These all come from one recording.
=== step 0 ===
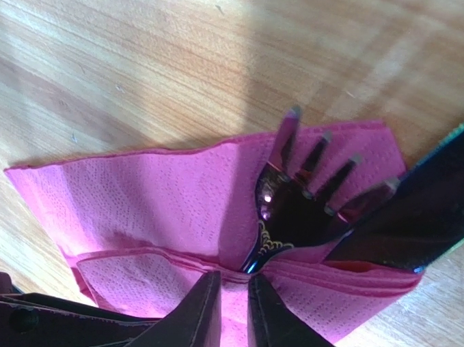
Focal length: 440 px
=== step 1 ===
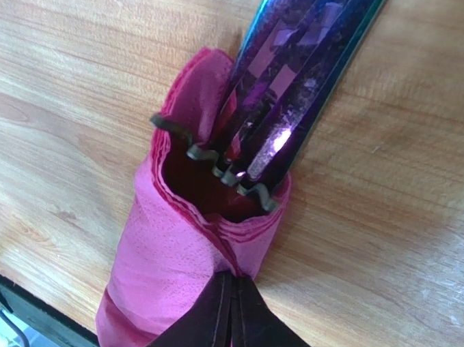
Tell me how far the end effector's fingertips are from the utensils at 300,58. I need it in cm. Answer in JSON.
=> {"estimate_cm": 8.8}
